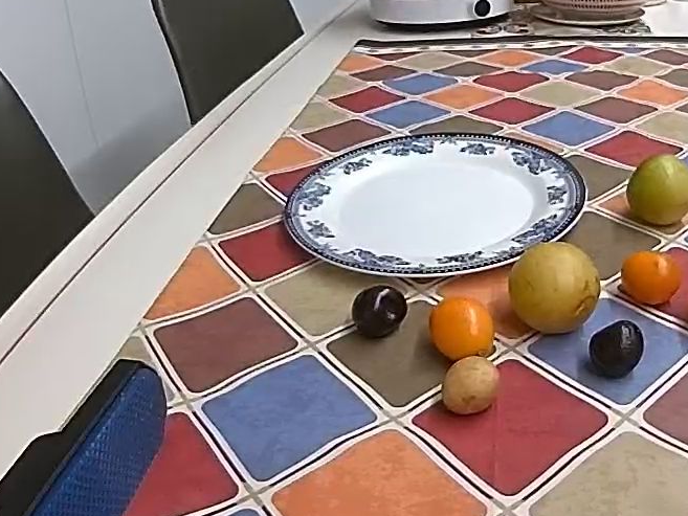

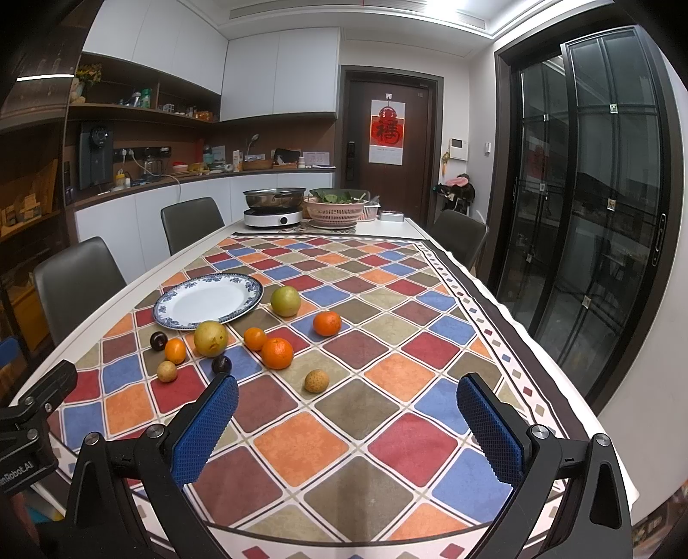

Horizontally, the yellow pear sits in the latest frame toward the left.
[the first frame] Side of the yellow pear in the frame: right.
